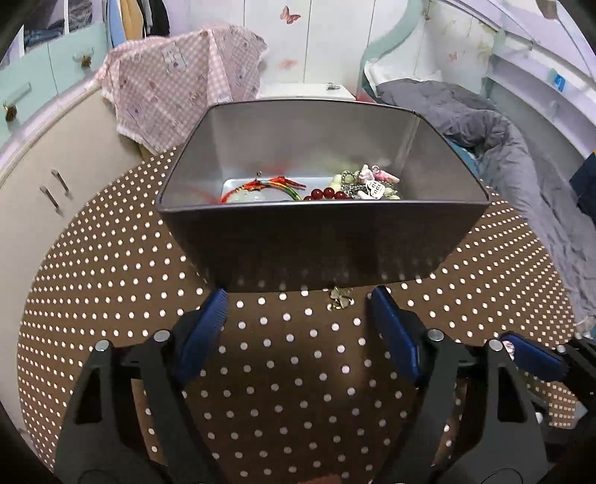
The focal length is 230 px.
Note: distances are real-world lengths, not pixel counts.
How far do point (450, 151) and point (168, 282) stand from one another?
18.6cm

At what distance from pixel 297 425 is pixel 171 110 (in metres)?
0.97

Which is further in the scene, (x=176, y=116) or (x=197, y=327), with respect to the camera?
(x=176, y=116)

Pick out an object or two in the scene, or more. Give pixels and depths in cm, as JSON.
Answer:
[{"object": "dark grey rectangular metal tin", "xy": [320, 239], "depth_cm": 8.6}, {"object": "small brass-coloured clover charm", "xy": [341, 295], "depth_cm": 12.3}, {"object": "brown white-dotted tabletop", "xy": [112, 268], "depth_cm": 12.5}]

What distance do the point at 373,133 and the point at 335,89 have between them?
1365mm

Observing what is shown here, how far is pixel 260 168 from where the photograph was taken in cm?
16.9

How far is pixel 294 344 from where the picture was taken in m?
0.11

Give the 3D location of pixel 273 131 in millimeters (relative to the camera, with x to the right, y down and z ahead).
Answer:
(-17, -66, 144)

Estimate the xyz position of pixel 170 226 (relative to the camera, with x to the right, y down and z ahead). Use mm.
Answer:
(-47, -1, 75)

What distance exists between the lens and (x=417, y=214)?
79 millimetres

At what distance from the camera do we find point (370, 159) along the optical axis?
0.551 feet

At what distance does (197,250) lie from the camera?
8.7 centimetres

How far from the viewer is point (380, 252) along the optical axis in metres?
0.10

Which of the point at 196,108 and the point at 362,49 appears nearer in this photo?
the point at 196,108

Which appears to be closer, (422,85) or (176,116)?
(176,116)

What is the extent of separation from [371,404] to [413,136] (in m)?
0.17

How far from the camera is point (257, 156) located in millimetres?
160

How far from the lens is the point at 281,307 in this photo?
12.0cm
